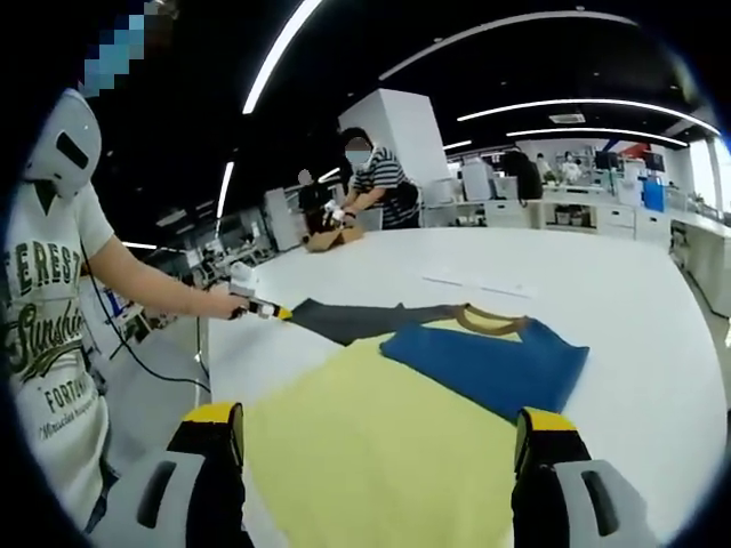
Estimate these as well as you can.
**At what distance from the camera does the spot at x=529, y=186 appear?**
About 1779 millimeters

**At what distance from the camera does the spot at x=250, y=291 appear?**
About 510 millimeters

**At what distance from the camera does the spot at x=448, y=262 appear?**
About 707 millimeters

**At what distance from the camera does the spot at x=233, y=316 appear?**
About 503 millimeters

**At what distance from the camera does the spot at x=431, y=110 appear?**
About 2792 millimeters

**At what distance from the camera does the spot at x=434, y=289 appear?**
About 555 millimeters

